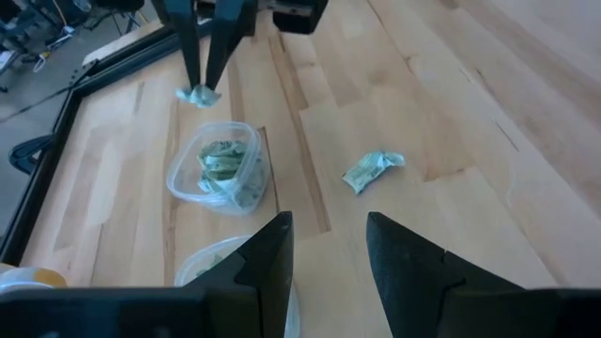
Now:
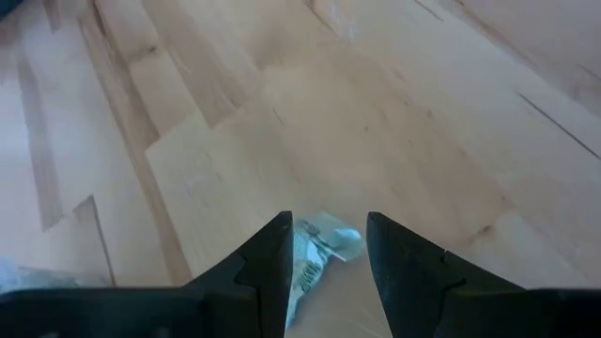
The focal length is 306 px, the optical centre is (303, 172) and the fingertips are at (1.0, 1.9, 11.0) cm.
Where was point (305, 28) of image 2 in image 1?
[400, 72]
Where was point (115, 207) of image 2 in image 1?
[277, 133]
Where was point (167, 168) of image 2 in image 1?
[310, 121]
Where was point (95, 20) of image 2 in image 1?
[279, 43]
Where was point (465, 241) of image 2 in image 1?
[449, 173]
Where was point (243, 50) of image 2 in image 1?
[364, 74]
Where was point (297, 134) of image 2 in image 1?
[383, 118]
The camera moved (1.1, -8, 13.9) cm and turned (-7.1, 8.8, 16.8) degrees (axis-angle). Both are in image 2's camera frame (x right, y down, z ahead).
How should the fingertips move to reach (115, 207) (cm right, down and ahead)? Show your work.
Same point in image 1: (277, 133)
Lens distortion: small
Corrected for the turn = (277, 133) rotated by (7.1, -8.8, -16.8) degrees = (212, 109)
Shift in y = 109 - 207 = -98 px
Pixels from centre = 109 - 172 = -63 px
Depth = (focal length · move down - pixels from centre · move ahead) / shift = (306 · (-8) - (-63) · 13.9) / (-98) = (-2448 - (-875.7)) / (-98) = -1572.3 / (-98) = 16.0 cm
Right of the camera ≈ -10.0 cm
Down from the camera ≈ 1.8 cm
Offset = (right, down, depth) - fingertips = (-10.0, 1.8, 16.0) - (1.0, 1.9, 11.0) = (-11.0, -0.1, 5.0) cm
If I closed now, would that point be between the fingertips? no
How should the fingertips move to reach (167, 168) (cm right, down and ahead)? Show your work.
Same point in image 1: (310, 121)
Lens distortion: small
Corrected for the turn = (310, 121) rotated by (7.1, -8.8, -16.8) degrees = (241, 88)
Shift in y = 88 - 168 = -80 px
Pixels from centre = 88 - 172 = -84 px
Depth = (focal length · move down - pixels from centre · move ahead) / shift = (306 · (-8) - (-84) · 13.9) / (-80) = (-2448 - (-1167.6)) / (-80) = -1280.4 / (-80) = 16.0 cm
Right of the camera = (x - centre x) · depth / focal length = (167 - 303) · 16.0 / 306 = -7.1 cm
Down from the camera = (y - centre y) · depth / focal length = (168 - 172) · 16.0 / 306 = -0.2 cm
Offset = (right, down, depth) - fingertips = (-7.1, -0.2, 16.0) - (1.0, 1.9, 11.0) = (-8.1, -2.1, 5.0) cm
If I closed now, would that point be between the fingertips? no
